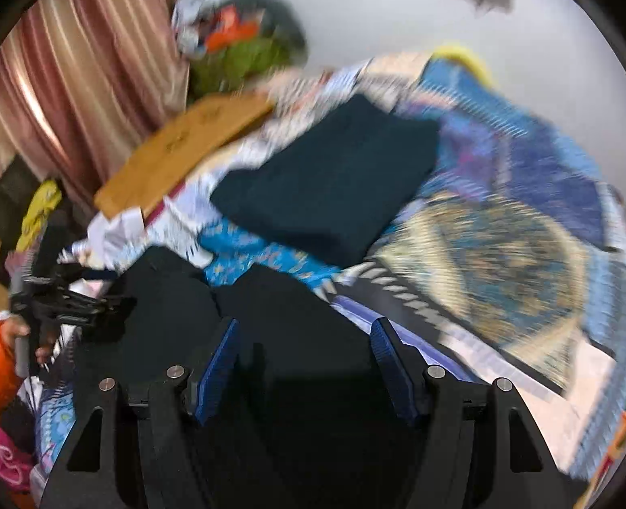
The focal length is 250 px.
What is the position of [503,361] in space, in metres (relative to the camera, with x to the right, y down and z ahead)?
(0.156, 0.084, 0.144)

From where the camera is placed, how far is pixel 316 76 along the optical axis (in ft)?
2.342

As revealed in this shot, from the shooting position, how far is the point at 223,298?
0.184 meters

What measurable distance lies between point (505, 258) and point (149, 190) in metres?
0.625

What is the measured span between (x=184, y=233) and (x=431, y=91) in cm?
49.8

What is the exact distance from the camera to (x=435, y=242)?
203 mm

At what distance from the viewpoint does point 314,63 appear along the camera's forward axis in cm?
121.8

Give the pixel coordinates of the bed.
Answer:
[520, 263]

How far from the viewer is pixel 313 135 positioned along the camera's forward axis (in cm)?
36.2

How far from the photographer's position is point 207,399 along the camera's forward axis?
64mm

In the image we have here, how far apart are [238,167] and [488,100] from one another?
520 millimetres

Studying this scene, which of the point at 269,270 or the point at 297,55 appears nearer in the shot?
the point at 269,270

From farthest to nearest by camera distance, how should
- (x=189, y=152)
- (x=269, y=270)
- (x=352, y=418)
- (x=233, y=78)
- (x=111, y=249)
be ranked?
(x=233, y=78)
(x=189, y=152)
(x=111, y=249)
(x=269, y=270)
(x=352, y=418)

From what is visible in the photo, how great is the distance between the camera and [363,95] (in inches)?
14.99

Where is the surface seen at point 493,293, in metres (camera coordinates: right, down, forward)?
(0.154, 0.031, 0.170)

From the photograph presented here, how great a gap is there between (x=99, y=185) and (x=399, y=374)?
1.664 metres

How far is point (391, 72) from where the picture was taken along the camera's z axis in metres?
0.403

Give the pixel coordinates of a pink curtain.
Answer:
(69, 86)

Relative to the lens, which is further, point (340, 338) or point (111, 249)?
point (111, 249)
